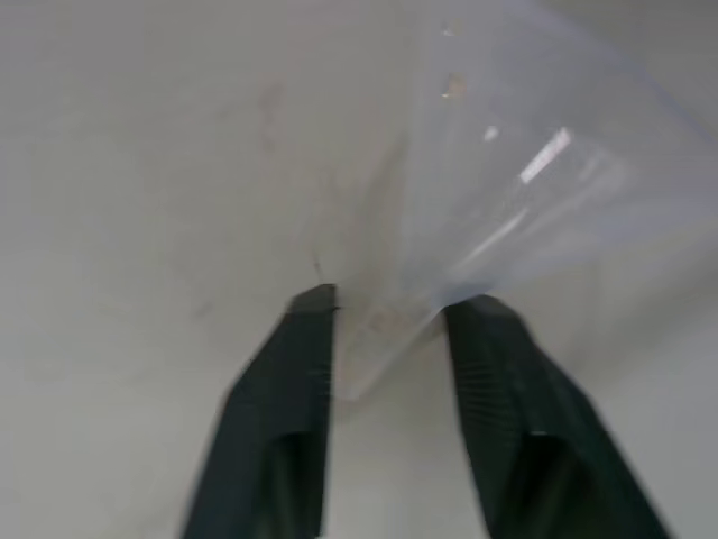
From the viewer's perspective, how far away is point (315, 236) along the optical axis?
97 millimetres

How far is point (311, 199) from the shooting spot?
0.095 meters

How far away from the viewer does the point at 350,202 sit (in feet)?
0.310

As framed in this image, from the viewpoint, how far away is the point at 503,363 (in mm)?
70

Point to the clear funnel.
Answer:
(495, 191)

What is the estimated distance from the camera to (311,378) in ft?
0.233

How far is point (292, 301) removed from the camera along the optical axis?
8.4 cm

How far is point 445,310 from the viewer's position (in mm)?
90
